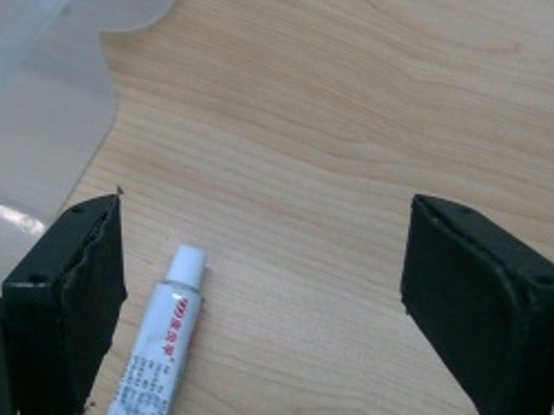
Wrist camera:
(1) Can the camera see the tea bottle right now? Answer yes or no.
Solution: no
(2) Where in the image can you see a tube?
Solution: (155,363)
